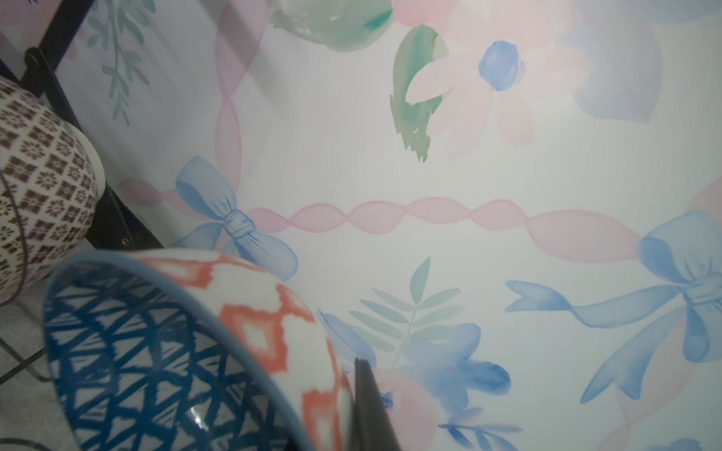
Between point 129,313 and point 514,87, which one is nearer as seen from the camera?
point 129,313

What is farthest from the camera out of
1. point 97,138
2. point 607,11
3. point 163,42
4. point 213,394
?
point 97,138

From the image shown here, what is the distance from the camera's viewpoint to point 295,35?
198mm

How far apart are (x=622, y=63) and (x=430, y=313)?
228 mm

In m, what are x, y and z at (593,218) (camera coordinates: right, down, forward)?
(0.186, -0.005, 0.226)

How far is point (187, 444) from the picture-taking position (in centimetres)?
11.1

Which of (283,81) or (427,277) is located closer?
(283,81)

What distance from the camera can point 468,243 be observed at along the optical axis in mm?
242

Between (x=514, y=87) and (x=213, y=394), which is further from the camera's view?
(x=514, y=87)

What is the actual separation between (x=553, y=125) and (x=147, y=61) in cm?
33.0

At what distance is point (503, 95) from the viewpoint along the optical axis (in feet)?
0.666

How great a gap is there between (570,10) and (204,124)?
284 mm

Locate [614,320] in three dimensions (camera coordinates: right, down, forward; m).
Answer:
(0.226, 0.080, 0.253)

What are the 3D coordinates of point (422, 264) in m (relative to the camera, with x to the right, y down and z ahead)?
(0.056, 0.034, 0.252)

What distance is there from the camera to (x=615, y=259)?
23.5 cm

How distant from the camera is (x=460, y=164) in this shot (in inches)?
8.69

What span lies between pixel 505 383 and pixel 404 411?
0.116m

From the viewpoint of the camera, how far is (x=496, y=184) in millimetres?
224

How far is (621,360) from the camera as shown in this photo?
0.870 feet

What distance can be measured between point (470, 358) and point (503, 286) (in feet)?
0.277

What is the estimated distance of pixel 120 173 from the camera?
0.243m

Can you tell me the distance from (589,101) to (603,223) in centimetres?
9.1

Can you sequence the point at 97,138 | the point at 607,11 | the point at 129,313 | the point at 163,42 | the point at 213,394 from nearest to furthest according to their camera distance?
the point at 129,313, the point at 213,394, the point at 607,11, the point at 163,42, the point at 97,138
